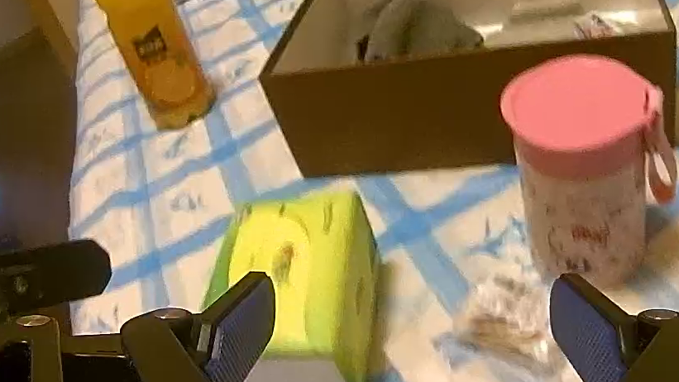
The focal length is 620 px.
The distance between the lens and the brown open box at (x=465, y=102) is 49.3 cm.
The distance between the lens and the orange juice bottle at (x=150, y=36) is 65.5 cm.
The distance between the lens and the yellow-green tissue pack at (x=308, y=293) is 36.3 cm.
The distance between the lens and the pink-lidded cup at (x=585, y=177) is 34.9 cm.
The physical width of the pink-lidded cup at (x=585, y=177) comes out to 9.9 cm.
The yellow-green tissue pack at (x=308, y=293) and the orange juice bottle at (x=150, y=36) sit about 42.9 cm from each other.
